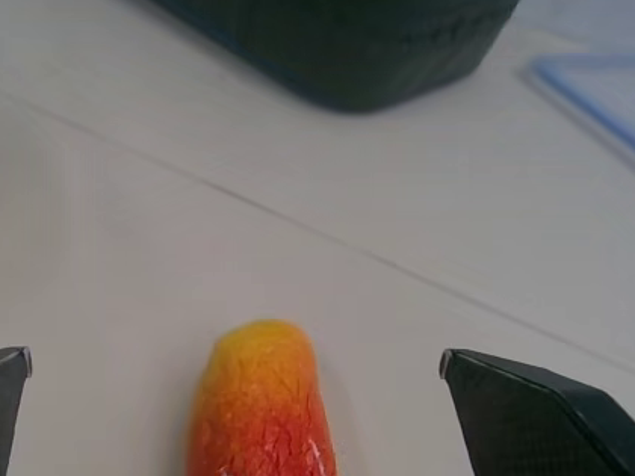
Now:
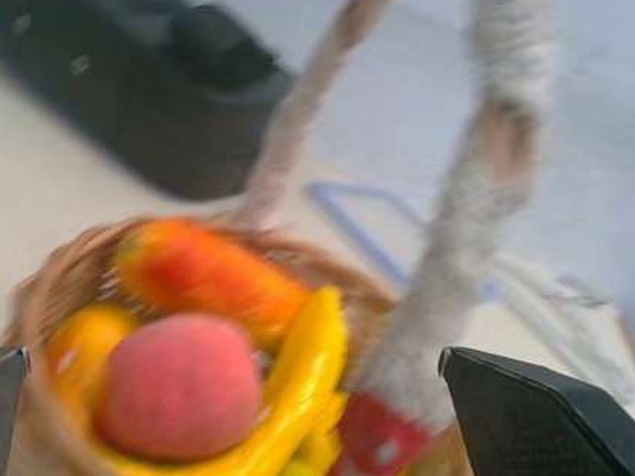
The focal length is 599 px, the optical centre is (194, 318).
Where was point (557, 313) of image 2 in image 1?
out of view
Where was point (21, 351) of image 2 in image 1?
on the gripper
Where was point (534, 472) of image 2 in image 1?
on the gripper
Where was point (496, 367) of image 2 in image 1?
on the gripper
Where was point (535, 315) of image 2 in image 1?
out of view
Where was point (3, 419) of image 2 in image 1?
on the gripper
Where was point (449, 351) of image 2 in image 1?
on the gripper
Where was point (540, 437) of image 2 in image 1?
on the gripper
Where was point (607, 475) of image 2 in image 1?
on the gripper
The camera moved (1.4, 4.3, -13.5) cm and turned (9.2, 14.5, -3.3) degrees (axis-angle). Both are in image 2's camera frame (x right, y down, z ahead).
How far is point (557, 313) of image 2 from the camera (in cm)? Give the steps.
In image 1: out of view, so can't triangulate
Depth by eye: about 69.1 cm
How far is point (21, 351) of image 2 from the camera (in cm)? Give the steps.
In image 1: it moves with the camera, so can't triangulate
Depth by eye: about 10.1 cm
